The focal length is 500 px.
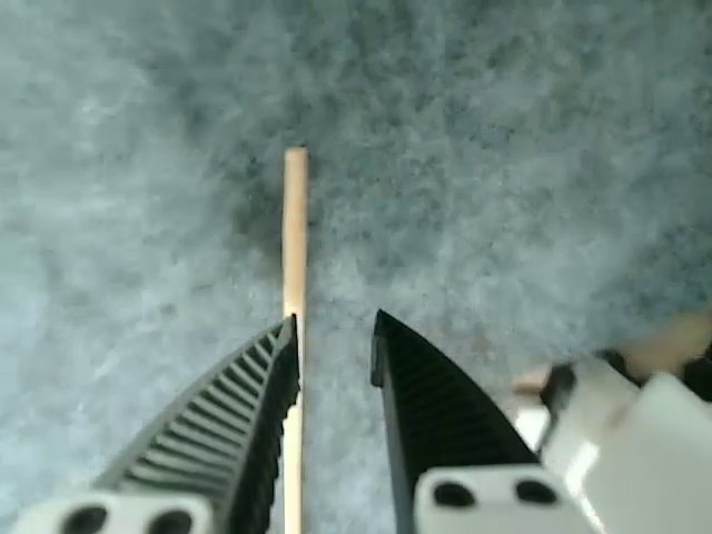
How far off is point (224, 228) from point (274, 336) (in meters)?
0.033

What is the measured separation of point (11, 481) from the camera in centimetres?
15.7

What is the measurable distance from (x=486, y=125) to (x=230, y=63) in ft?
0.208

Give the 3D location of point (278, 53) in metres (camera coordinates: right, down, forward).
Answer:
(-0.017, -0.049, 0.114)

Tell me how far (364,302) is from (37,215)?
0.086 meters

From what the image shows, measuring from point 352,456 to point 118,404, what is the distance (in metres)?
0.076

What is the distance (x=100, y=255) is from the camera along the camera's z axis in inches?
5.10

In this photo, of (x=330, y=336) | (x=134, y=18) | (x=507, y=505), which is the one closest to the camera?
(x=507, y=505)

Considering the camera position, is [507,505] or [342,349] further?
[342,349]

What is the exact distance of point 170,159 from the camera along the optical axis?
0.398 ft

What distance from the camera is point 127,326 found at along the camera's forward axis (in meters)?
0.139

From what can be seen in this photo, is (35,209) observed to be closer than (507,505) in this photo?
No

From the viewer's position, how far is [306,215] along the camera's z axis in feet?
0.431

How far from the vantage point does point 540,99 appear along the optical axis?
0.126 metres

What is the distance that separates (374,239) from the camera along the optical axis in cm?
13.7

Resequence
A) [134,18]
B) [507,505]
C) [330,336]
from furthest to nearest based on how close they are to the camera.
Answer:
[330,336]
[134,18]
[507,505]

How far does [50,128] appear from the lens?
115 mm

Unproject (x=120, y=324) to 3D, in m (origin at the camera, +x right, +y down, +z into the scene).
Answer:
(-0.064, 0.015, 0.139)

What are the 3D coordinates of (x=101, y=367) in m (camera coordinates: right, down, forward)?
(-0.072, 0.028, 0.144)

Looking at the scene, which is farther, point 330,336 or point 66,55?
point 330,336

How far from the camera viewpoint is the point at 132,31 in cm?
10.9
